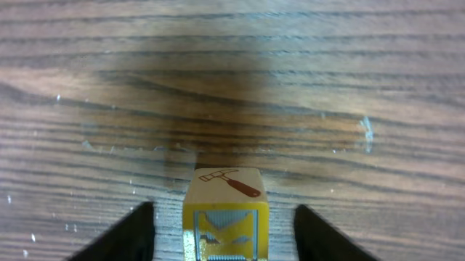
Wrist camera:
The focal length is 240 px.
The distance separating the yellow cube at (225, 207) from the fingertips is 0.018 m.
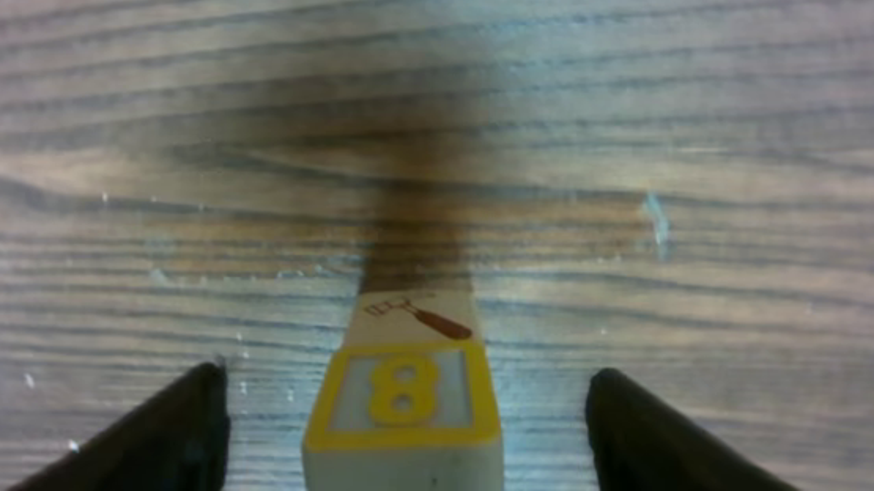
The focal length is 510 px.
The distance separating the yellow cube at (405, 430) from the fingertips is 0.021 m.
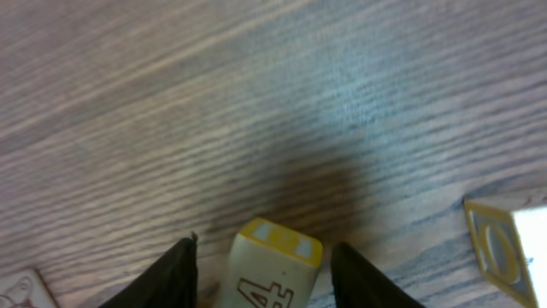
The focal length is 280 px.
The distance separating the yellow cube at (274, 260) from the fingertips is 0.007 m.
